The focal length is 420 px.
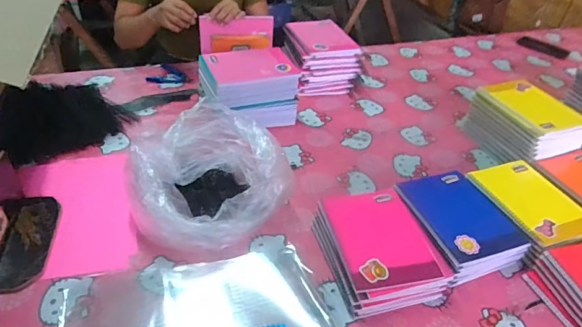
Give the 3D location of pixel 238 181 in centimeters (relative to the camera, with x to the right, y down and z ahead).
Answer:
(-9.9, 3.5, 79.9)

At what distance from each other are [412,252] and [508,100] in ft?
1.913

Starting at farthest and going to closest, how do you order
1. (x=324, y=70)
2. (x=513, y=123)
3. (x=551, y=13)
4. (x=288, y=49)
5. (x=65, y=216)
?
1. (x=551, y=13)
2. (x=288, y=49)
3. (x=324, y=70)
4. (x=513, y=123)
5. (x=65, y=216)

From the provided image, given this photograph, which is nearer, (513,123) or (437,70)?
(513,123)

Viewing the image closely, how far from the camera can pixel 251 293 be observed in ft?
2.177

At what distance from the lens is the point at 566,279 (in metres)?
0.688

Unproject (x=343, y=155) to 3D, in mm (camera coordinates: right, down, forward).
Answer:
(121, -19, 977)

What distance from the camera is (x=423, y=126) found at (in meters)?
1.089

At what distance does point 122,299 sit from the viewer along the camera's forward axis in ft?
2.122

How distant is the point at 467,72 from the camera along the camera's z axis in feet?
4.400

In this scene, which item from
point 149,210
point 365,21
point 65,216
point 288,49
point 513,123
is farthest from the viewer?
point 365,21

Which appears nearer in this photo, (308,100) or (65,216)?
(65,216)

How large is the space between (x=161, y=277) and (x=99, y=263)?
108 millimetres

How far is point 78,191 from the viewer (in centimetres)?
81.4

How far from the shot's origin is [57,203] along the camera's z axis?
2.568 ft

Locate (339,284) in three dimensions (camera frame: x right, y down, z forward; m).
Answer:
(0.078, 0.194, 0.677)

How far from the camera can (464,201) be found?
80.5cm

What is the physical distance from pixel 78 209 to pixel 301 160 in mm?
455

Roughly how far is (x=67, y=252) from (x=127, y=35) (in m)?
0.754

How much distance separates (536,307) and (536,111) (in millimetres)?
537

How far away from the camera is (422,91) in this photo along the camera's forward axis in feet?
4.015

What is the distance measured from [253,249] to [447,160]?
51.0cm

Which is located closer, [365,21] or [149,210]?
[149,210]
